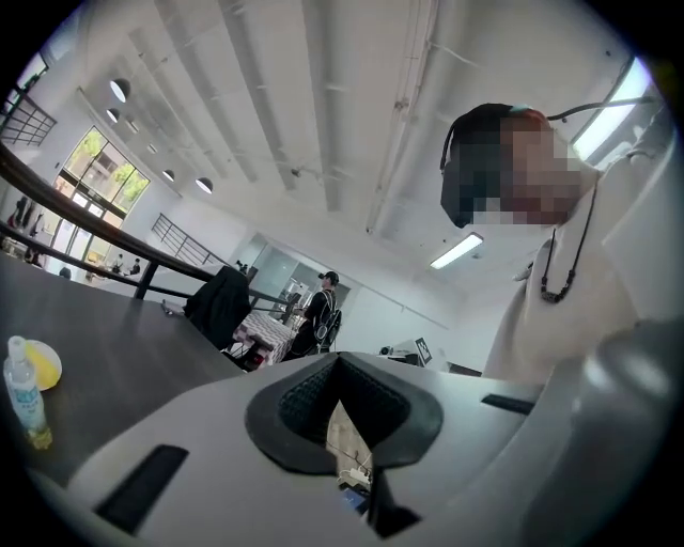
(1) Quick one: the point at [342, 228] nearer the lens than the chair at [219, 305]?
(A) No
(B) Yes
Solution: A
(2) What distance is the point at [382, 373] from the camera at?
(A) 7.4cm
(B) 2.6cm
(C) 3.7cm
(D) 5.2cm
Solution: A
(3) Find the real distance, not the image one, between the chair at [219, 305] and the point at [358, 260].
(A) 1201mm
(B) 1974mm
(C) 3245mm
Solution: C
